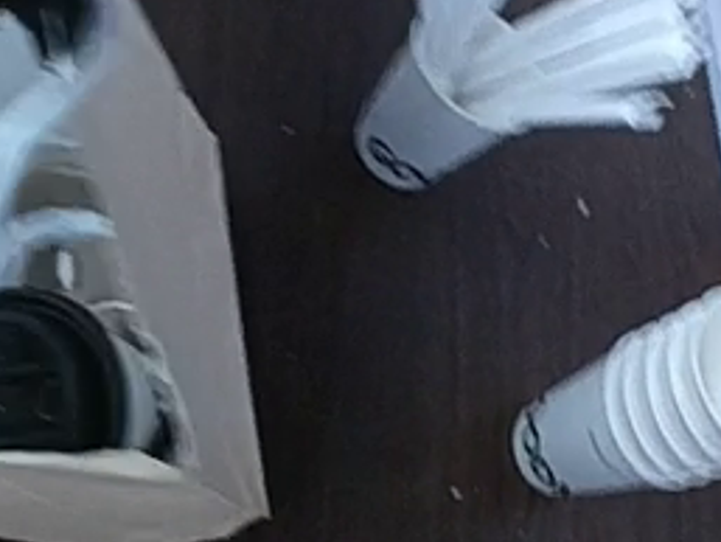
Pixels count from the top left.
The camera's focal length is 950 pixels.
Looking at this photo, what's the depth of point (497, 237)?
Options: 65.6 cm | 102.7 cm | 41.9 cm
65.6 cm

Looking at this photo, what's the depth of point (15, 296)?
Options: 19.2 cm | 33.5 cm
33.5 cm

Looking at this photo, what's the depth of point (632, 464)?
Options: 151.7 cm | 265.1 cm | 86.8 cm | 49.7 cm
49.7 cm

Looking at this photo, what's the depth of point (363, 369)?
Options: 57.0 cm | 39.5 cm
57.0 cm

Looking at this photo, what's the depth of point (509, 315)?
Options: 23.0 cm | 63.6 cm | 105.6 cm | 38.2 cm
63.6 cm

